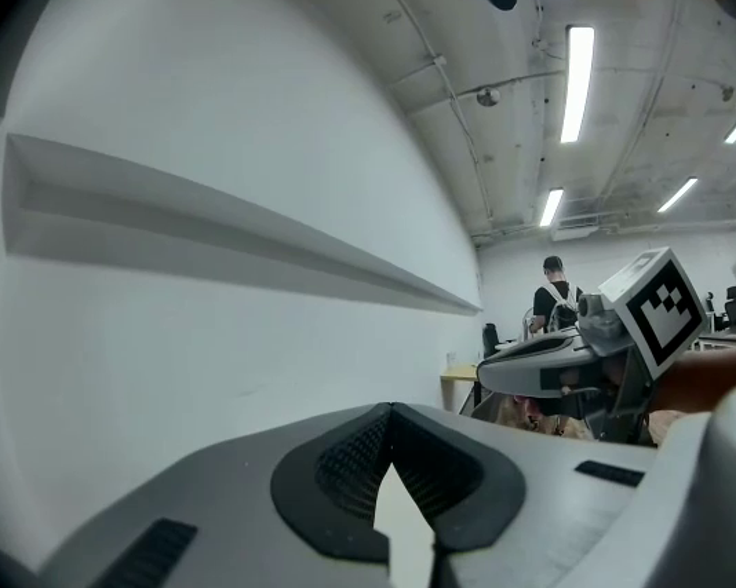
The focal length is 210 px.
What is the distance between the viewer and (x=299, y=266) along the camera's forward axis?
69.4cm

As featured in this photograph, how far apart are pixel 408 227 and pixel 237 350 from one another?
96.9cm

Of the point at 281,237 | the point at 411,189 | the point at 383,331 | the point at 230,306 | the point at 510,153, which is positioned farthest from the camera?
the point at 510,153

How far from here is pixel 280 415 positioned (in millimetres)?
535

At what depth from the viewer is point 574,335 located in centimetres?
13.3

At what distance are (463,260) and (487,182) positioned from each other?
4.288ft

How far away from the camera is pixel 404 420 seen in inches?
3.34

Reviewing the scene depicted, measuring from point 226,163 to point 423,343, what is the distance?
1461 mm

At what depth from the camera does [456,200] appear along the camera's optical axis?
289.6cm

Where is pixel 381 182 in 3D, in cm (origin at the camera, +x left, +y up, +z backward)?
(-5.3, 52.4, -91.3)

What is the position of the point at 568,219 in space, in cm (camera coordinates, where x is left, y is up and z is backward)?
(-372.7, 147.7, -278.9)

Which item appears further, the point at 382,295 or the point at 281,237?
the point at 382,295

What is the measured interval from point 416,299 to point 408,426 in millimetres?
1441

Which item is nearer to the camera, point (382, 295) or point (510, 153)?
point (382, 295)

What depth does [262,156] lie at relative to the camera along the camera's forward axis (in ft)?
1.398

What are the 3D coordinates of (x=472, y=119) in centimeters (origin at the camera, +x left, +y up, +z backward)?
(-100.3, 181.0, -160.7)

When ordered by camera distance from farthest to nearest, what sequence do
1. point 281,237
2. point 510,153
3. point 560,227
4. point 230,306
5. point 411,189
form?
1. point 560,227
2. point 510,153
3. point 411,189
4. point 281,237
5. point 230,306

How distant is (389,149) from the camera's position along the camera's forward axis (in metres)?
1.073

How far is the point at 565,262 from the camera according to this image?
3267 mm

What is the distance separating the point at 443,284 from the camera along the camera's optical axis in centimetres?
149.6

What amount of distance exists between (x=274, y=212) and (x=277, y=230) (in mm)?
100

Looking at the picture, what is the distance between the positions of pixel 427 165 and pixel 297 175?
176.7 cm

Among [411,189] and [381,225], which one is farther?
[411,189]
